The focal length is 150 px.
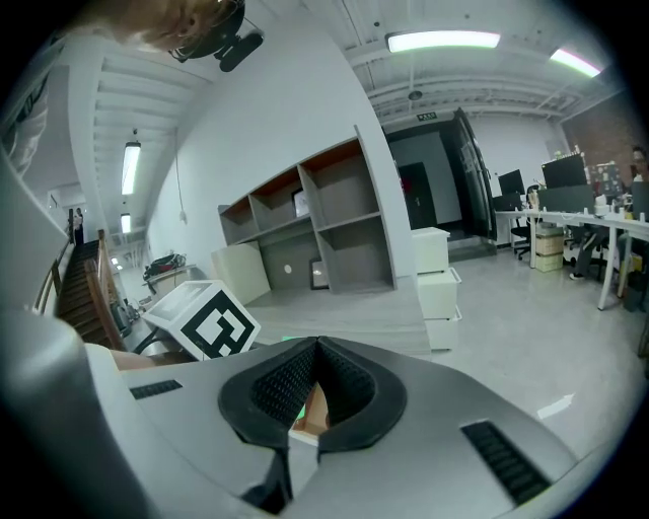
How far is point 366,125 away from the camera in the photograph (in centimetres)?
50.6

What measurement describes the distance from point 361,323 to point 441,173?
4246 mm

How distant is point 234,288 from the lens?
2.356 feet

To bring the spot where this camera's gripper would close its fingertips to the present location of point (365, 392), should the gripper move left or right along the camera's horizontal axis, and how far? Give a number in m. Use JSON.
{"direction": "right", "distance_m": 0.028}

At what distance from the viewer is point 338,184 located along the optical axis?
2.044ft

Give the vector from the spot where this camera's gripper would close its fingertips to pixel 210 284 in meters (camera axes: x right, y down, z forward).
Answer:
(-0.092, -0.032, 0.011)

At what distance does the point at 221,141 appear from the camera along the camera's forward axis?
0.838 metres

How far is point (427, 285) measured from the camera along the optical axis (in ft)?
2.641

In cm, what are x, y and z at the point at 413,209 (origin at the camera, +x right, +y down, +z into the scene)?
(260.6, -147.7, 389.6)

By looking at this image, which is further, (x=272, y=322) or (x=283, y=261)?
(x=283, y=261)

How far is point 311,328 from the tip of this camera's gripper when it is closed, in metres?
0.346

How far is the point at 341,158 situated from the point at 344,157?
14mm

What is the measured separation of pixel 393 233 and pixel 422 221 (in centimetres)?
422.9

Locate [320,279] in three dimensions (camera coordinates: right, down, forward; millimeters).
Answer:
(-6, 91, 743)

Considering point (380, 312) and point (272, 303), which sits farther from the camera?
point (272, 303)

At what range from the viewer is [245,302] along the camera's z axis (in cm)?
76.7

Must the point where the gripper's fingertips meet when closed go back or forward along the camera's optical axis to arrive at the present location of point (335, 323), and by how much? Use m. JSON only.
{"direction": "forward", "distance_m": 0.312}

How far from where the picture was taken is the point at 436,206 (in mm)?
3335

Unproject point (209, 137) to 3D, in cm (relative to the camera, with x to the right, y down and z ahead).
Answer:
(-93.2, -102.2, 88.6)

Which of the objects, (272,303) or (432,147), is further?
(432,147)

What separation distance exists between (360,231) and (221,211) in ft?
2.676

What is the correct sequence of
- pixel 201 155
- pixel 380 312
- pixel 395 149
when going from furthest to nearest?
pixel 395 149 → pixel 201 155 → pixel 380 312

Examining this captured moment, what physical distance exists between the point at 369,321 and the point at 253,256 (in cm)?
72.4

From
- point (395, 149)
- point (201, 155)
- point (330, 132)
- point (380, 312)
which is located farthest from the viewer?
point (395, 149)

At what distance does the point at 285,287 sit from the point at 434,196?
4.332 meters

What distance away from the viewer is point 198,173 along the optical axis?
1038mm

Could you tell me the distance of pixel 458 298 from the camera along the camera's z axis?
1387 mm
